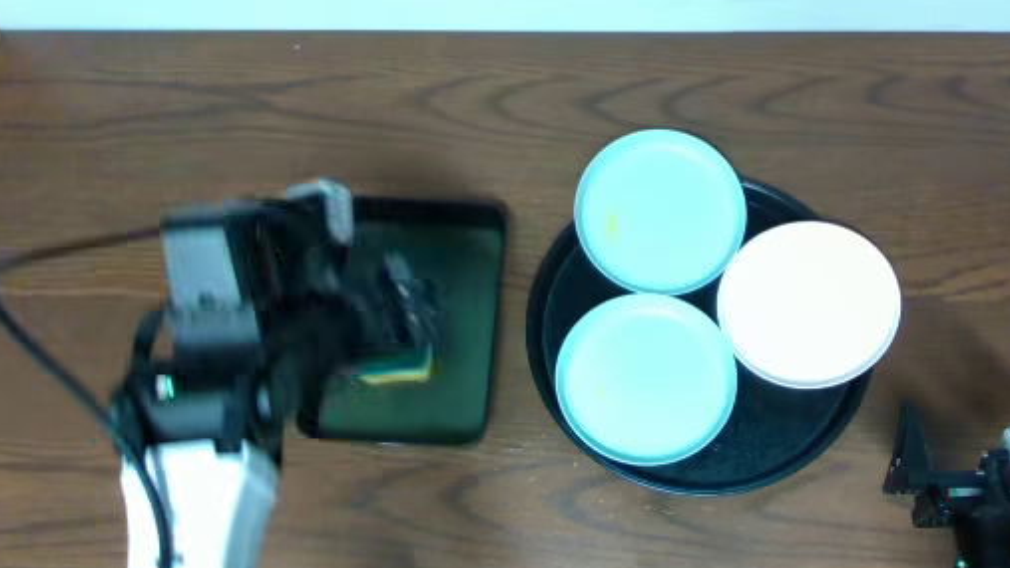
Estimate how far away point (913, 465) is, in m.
0.699
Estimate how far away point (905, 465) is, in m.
0.701
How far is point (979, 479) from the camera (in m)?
0.692
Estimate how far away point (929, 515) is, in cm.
71.4
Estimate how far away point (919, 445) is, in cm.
71.3
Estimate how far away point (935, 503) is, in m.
0.691
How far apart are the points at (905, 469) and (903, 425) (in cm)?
6.4
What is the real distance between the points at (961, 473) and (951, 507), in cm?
2.7
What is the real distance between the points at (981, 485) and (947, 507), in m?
0.030
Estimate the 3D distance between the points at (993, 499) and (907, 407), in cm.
9.9
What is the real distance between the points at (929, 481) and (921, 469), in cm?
1.4
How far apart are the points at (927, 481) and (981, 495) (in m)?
0.040
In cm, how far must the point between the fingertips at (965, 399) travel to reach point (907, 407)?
5.4
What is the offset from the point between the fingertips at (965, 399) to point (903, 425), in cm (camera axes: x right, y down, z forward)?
-5.3, 2.1, -0.4
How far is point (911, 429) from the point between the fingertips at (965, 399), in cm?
6.8
